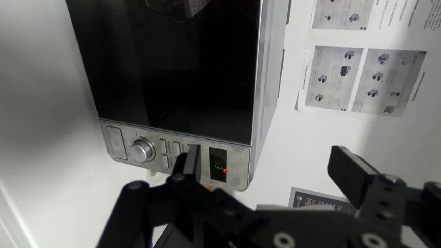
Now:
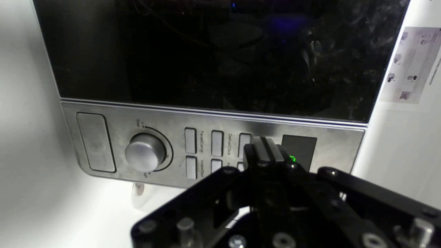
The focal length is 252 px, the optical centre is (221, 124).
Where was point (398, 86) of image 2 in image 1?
[381, 103]
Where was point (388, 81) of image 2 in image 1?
[372, 98]
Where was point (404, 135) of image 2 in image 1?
[390, 147]
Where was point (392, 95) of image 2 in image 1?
[376, 111]
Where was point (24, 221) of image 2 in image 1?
[74, 187]
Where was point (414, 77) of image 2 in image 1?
[397, 96]
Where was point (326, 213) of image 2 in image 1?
on the gripper
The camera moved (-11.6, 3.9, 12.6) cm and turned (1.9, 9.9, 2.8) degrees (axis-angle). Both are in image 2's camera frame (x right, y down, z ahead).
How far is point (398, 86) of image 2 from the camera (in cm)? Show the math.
Same point in image 1: (381, 103)
Lens distortion: small
Without the rotation = (381, 103) rotated by (-1.9, -9.9, -2.8) degrees = (324, 107)
Parallax in x = 324 − 398 = -74 px
Pixels from centre = 324 − 221 = 103 px
Depth = (focal length × move right − pixels from centre × move ahead) ÷ parallax = (252 × (-11.6) − 103 × 12.6) ÷ (-74) = (-2923.2 − 1297.8) ÷ (-74) = -4221 ÷ (-74) = 57.0 cm
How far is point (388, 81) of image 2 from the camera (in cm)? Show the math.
Same point in image 1: (372, 98)
Lens distortion: small
Without the rotation = (372, 98) rotated by (-1.9, -9.9, -2.8) degrees = (316, 102)
Parallax in x = 316 − 388 = -72 px
Pixels from centre = 316 − 221 = 95 px
Depth = (focal length × move right − pixels from centre × move ahead) ÷ parallax = (252 × (-11.6) − 95 × 12.6) ÷ (-72) = (-2923.2 − 1197) ÷ (-72) = -4120.2 ÷ (-72) = 57.2 cm
